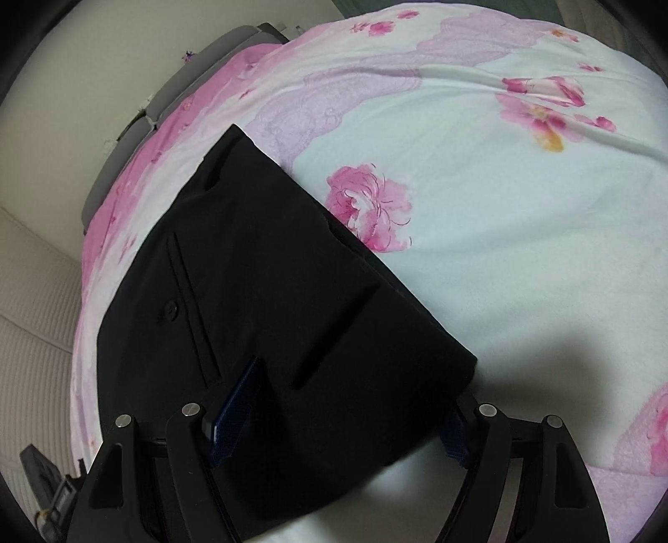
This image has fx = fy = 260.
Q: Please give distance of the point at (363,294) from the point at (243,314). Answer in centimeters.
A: 6.4
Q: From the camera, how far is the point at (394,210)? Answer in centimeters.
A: 13.0
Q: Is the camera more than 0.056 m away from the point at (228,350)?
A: yes
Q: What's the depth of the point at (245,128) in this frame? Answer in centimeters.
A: 24.3
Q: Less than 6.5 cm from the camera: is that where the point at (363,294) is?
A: no
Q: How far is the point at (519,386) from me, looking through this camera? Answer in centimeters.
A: 7.0
